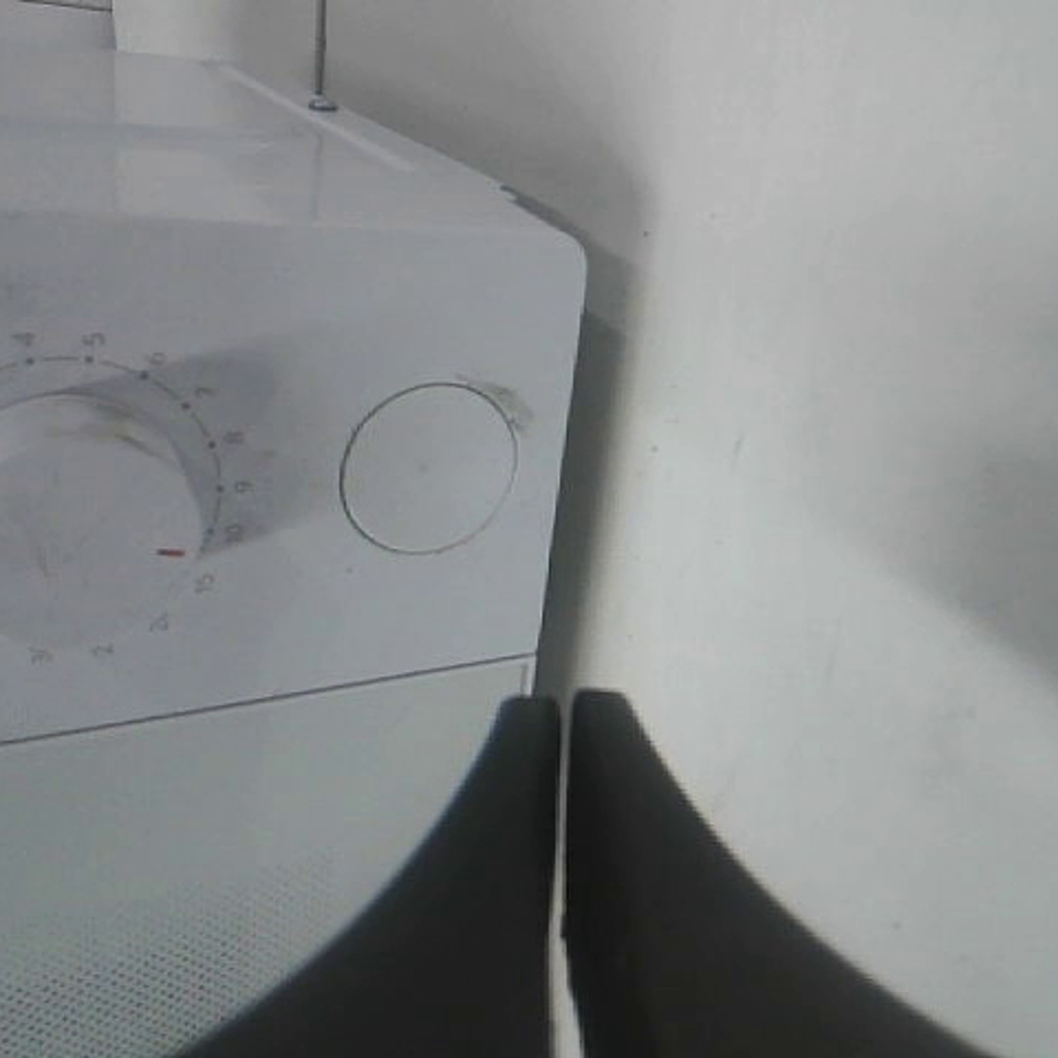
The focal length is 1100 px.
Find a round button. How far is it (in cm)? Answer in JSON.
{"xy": [426, 468], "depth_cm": 20.8}
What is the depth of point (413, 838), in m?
0.246
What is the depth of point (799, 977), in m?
0.068
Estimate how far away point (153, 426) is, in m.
0.179
